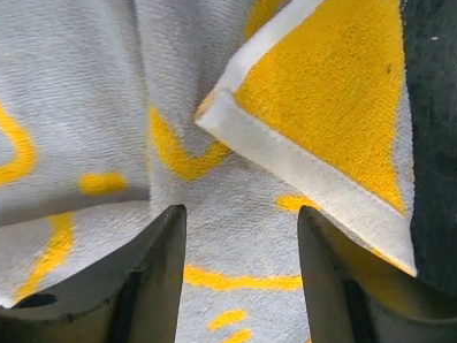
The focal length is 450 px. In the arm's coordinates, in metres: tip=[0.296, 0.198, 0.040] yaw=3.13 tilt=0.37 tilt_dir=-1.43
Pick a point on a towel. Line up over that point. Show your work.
Towel: at (105, 51)
Going straight down, the gripper lands at: (245, 176)
Offset right in the picture ≈ -0.048 m
Offset up in the picture ≈ 0.047 m
Picture right, in the arm's axes = (cos(yaw), sin(yaw)) = (cos(3.13), sin(3.13)) = (-1.000, 0.012)
Picture up, in the arm's axes = (-sin(yaw), cos(yaw)) = (-0.012, -1.000)
Move = offset right · picture right + offset up · picture up = -0.048 · (-1.000, 0.012) + 0.047 · (-0.012, -1.000) = (0.047, -0.048) m
Goal = tip + move = (0.296, 0.198) + (0.047, -0.048) = (0.343, 0.150) m
Distance to move = √(0.047² + (-0.048)²) = 0.067 m
Lined up to begin with (within 0.02 m)? 0.067 ≥ 0.02, so no
